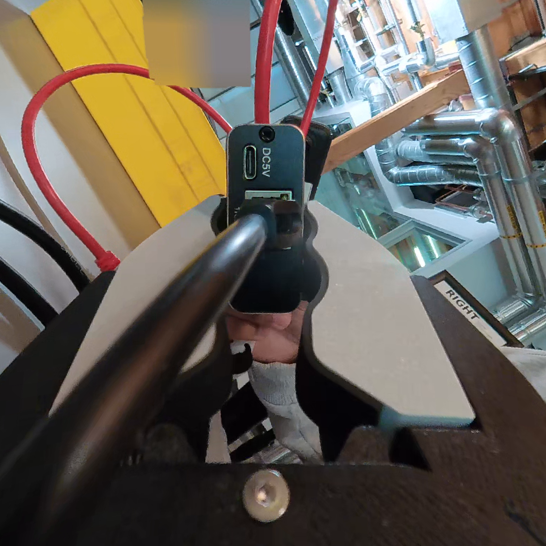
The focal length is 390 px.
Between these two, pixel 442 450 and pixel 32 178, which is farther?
pixel 32 178

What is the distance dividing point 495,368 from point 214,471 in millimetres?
52

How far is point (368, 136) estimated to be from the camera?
2.966 metres

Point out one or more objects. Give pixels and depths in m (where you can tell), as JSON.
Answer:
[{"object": "black ethernet cord", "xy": [129, 358]}, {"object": "small black switch", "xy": [264, 162], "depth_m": 0.106}]

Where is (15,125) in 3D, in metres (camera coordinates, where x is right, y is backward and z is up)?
(-0.145, -0.211, 0.084)

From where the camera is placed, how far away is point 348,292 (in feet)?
0.288

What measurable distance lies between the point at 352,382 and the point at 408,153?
4329 mm

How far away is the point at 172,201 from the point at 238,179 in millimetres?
326

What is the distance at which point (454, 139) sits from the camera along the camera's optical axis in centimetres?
290.8

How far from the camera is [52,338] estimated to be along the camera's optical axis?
78mm

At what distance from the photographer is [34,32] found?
13.46 inches

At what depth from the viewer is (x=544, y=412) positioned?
0.067 meters

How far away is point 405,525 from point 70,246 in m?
0.198

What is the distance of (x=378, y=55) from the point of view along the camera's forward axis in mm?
3946

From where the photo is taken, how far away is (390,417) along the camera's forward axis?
0.066 m

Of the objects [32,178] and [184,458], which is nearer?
[184,458]

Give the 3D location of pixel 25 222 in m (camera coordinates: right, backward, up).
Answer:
(-0.092, -0.144, 0.020)
